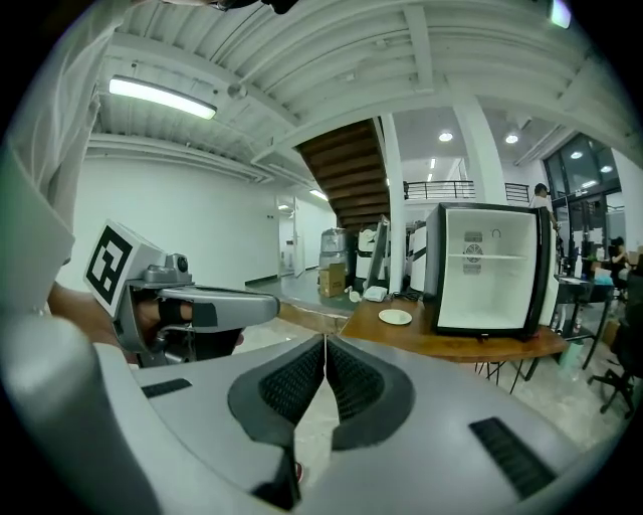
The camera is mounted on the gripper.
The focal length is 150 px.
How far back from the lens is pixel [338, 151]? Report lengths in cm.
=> Estimated at 289.5 cm.
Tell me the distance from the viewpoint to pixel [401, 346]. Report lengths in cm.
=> Roughly 59.6 cm.
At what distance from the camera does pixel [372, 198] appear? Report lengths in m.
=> Roughly 3.743 m from the viewpoint.
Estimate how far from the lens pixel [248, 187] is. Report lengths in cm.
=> Looks like 396.5 cm.
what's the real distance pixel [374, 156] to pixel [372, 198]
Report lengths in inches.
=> Just about 45.3 in.
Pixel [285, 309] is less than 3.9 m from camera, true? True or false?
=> True.
